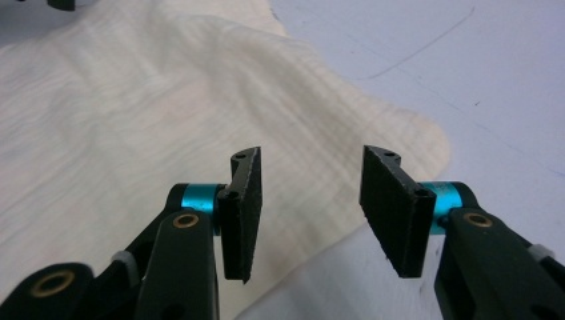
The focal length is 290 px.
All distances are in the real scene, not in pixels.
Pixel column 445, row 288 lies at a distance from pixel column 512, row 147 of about 5.2 in.
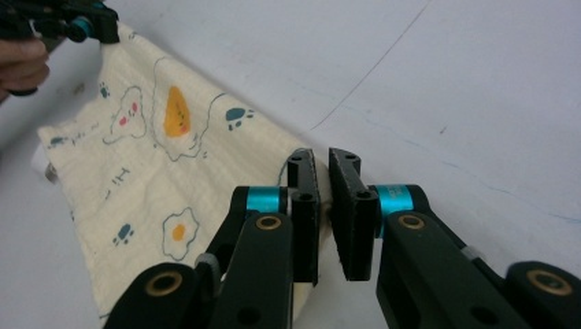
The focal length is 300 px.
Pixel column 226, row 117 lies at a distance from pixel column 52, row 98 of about 12.4 in.
